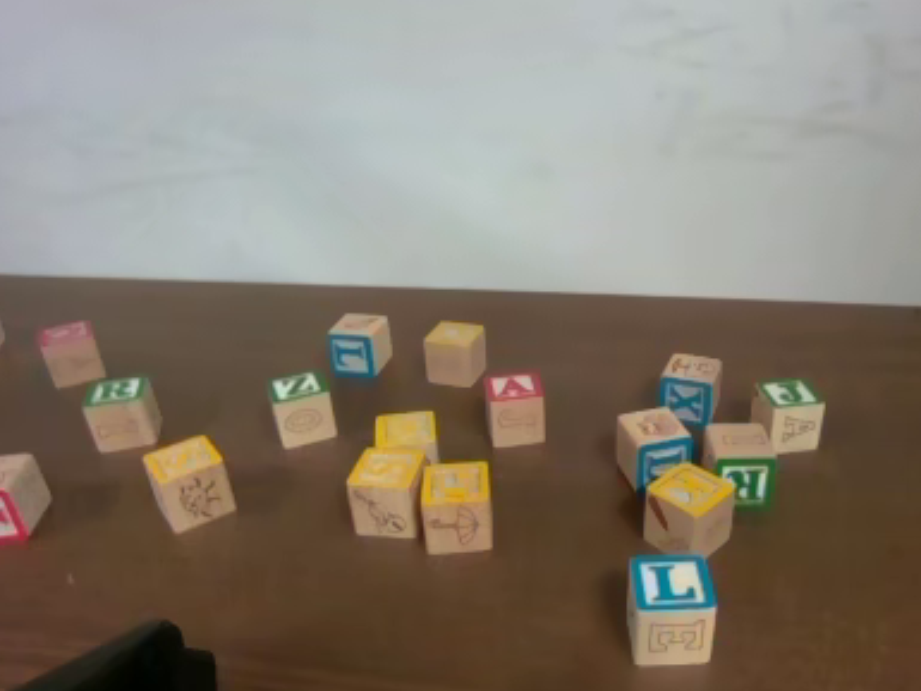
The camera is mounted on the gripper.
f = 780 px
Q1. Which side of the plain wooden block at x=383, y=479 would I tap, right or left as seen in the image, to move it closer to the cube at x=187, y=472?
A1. right

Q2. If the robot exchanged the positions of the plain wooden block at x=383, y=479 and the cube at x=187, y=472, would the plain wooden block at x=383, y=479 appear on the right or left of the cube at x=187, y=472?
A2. left

